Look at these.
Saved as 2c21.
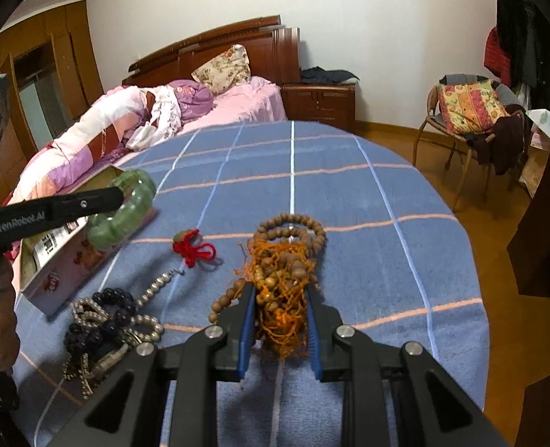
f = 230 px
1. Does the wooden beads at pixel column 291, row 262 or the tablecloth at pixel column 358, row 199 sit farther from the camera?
The tablecloth.
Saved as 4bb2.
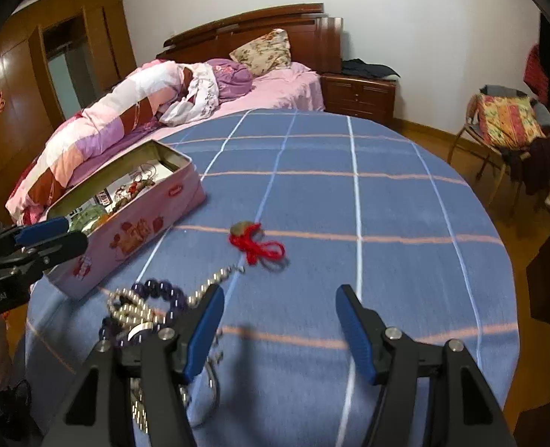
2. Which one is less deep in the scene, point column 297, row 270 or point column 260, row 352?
Point column 260, row 352.
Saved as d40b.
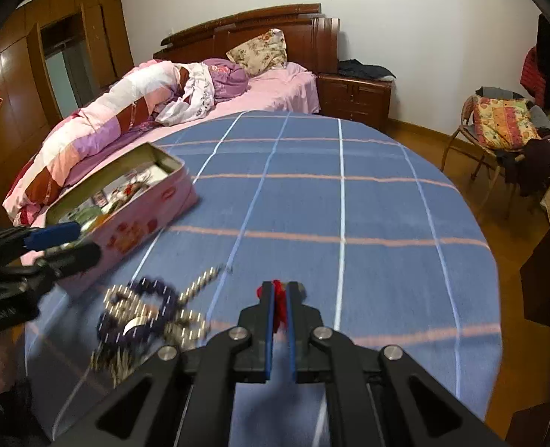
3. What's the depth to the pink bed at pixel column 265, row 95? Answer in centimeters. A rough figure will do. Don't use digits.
One hundred six centimetres.
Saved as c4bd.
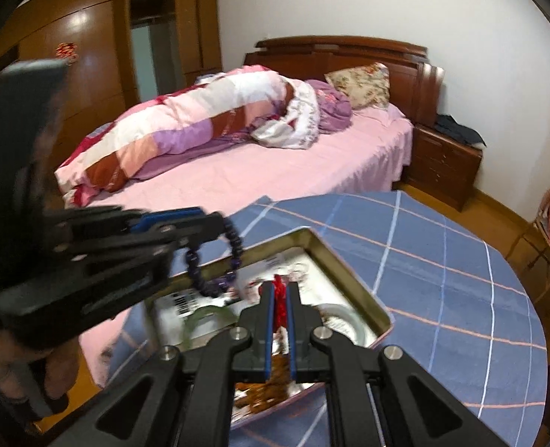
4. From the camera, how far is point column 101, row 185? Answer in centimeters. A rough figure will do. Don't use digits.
Sixty-nine centimetres.
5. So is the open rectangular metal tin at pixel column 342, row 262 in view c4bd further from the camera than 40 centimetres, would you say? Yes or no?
No.
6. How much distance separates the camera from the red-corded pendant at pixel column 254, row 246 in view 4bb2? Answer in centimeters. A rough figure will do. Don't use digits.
Eighteen centimetres.
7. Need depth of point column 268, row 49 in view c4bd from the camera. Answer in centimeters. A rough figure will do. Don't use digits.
One hundred eighty-seven centimetres.
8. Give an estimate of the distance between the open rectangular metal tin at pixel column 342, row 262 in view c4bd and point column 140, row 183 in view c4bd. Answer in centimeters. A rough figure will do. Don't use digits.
Eighty centimetres.
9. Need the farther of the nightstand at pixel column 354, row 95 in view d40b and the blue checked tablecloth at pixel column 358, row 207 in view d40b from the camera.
The nightstand.
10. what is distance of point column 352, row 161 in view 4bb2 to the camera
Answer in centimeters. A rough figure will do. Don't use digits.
Twenty-five centimetres.
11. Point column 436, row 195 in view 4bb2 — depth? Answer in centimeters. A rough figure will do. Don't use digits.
Twenty centimetres.
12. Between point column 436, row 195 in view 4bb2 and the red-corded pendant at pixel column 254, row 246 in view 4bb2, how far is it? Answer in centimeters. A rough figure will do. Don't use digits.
Nineteen centimetres.
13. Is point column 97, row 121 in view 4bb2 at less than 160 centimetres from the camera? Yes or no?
Yes.
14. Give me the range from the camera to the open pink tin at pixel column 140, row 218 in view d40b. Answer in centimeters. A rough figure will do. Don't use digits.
Twenty centimetres.
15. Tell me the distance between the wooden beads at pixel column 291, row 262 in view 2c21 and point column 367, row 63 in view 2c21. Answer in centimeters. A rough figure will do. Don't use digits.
One hundred ninety-eight centimetres.
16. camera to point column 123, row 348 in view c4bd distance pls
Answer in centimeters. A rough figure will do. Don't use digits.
Eighteen centimetres.
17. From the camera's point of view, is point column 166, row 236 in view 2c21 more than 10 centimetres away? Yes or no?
Yes.
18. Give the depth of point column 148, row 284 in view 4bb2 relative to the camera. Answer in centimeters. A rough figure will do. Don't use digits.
Sixteen centimetres.
